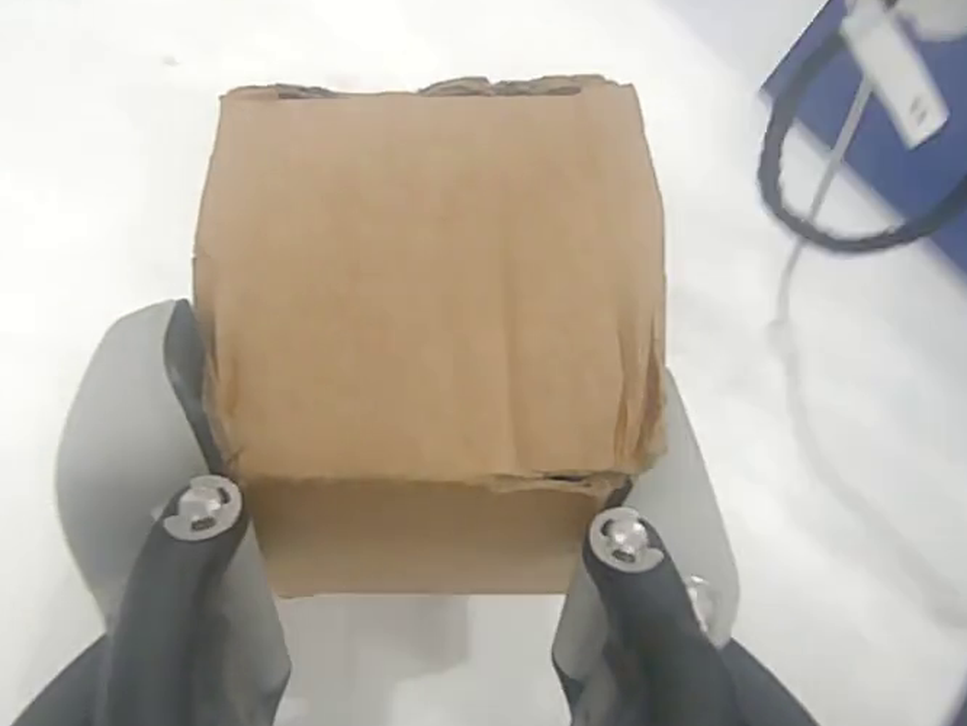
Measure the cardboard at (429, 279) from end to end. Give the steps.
True size ≈ 9.3 cm
Opposite edges: (426, 91), (434, 592)
Apparent size = sqrt((434 - 426)^2 + (592 - 91)^2) = 501 px
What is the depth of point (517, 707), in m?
0.205
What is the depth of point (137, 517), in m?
0.097
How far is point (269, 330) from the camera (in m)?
0.110
